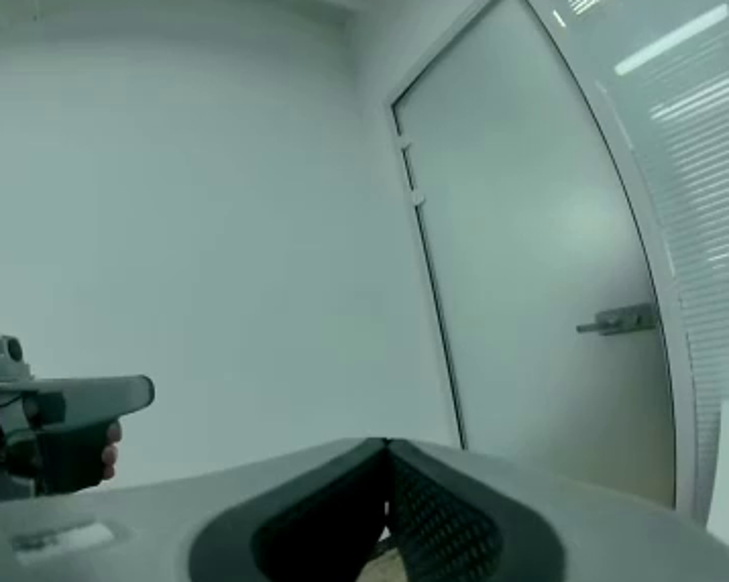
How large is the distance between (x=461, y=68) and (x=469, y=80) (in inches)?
3.44

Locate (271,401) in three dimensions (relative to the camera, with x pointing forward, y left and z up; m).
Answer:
(1.048, 0.332, -0.395)

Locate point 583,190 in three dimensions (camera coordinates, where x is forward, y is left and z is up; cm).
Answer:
(71.7, -61.7, 28.4)

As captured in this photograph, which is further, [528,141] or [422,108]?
[422,108]

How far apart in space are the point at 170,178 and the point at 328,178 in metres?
0.695

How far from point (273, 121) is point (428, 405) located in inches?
60.29

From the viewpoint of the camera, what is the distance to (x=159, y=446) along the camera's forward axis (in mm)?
851

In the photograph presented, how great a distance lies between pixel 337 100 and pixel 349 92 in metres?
0.136

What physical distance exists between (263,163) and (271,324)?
2.331 feet

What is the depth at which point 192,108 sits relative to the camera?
117.9 centimetres

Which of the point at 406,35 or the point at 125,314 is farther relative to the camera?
the point at 406,35

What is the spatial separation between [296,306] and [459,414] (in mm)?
812

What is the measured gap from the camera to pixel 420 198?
132.3cm

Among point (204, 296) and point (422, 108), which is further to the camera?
point (422, 108)

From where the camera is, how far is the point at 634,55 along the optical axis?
50.4cm

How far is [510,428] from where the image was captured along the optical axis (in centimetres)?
98.8

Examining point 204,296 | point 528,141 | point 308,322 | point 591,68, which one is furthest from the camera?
point 308,322

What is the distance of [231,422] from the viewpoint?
3.185 feet

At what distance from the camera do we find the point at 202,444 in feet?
2.986

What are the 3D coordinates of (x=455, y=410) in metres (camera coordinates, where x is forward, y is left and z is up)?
(1.223, -0.379, -0.510)

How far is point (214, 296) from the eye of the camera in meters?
1.056

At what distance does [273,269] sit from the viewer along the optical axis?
117.8cm

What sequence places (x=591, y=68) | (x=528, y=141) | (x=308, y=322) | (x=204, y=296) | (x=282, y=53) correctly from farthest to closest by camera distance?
(x=282, y=53) > (x=308, y=322) > (x=204, y=296) > (x=528, y=141) > (x=591, y=68)
